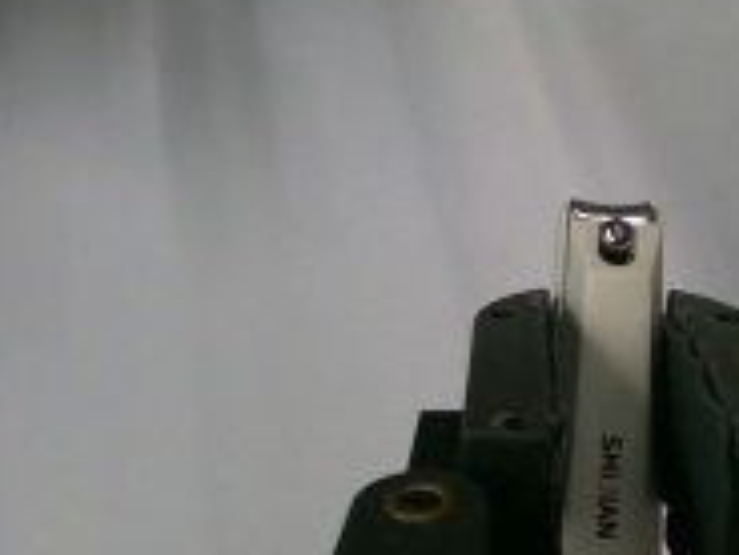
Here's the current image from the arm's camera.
**Question:** From where this photo was taken, how far away is the silver nail clipper? Answer in mm. Don't guess: give absent if it isn't shown.
**Answer:** ~91 millimetres

**Question:** Please compare the surface at (x=524, y=311) and the surface at (x=186, y=259) and say which is nearer to the camera.
**Answer:** the surface at (x=524, y=311)

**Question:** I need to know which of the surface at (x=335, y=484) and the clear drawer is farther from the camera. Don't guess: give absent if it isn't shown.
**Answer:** absent

